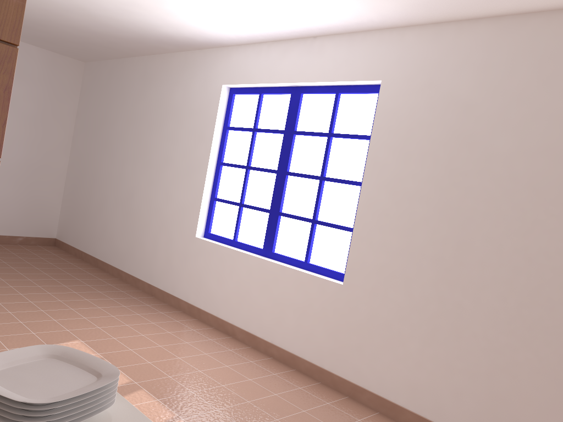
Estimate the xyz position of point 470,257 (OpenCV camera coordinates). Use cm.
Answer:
(109, 27, 281)

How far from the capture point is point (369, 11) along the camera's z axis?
310cm

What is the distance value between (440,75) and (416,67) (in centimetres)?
18

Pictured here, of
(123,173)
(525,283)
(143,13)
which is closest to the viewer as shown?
(525,283)

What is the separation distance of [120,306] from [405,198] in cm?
272

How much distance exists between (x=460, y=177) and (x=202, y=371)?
6.76ft

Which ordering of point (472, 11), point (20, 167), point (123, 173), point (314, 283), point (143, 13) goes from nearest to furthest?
point (472, 11)
point (314, 283)
point (143, 13)
point (123, 173)
point (20, 167)

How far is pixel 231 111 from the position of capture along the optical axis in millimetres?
4554

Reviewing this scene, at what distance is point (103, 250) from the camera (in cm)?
571

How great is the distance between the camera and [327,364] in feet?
11.2

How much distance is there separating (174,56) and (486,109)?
3386 mm

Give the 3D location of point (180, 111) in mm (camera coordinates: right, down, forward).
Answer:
(-1024, -1002, 4921)

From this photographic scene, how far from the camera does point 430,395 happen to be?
2.90 m

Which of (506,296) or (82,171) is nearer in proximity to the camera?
(506,296)

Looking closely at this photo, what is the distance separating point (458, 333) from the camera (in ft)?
9.24

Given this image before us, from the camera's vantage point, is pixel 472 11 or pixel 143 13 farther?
pixel 143 13

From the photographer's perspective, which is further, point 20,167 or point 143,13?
point 20,167

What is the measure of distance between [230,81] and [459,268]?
266cm

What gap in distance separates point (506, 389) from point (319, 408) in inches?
42.4

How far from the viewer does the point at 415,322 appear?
9.85 feet

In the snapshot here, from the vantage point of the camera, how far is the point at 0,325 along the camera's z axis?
3.39 metres

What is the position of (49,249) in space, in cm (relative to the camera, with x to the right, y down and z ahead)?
(-300, 49, 630)

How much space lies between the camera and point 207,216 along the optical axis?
461cm
